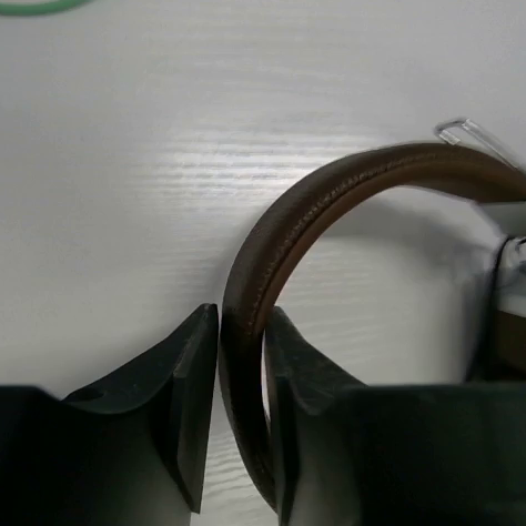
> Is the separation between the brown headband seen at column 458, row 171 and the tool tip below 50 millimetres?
no
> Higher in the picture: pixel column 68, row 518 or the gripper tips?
the gripper tips
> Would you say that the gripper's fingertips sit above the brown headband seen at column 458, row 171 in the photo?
no
